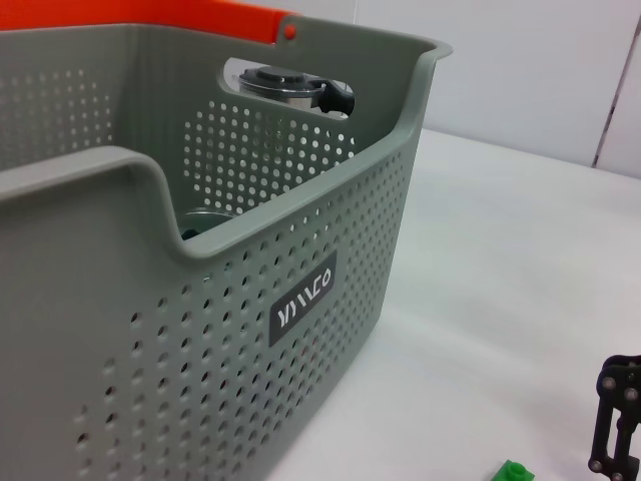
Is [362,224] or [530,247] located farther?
[530,247]

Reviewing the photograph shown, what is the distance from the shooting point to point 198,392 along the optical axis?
215 millimetres

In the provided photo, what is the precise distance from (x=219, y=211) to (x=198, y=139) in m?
0.060

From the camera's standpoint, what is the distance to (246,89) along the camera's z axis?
1.897ft

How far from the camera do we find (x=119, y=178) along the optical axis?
14.5 centimetres

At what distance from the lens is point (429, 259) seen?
1.743 feet

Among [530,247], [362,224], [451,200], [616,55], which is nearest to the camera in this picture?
[362,224]

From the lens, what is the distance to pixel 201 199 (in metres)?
0.500

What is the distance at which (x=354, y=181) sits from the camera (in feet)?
0.906

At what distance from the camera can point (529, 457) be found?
33.5 cm

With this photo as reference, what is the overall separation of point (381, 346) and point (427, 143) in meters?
0.490

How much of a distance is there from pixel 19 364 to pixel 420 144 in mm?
736

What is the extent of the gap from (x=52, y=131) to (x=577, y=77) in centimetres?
66.4

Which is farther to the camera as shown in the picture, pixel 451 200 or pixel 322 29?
pixel 451 200

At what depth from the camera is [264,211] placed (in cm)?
20.9

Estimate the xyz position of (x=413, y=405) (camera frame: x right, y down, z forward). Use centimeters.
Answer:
(5.8, 9.5, 36.2)

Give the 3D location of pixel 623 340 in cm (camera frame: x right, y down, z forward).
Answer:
(22.5, 6.9, 44.8)
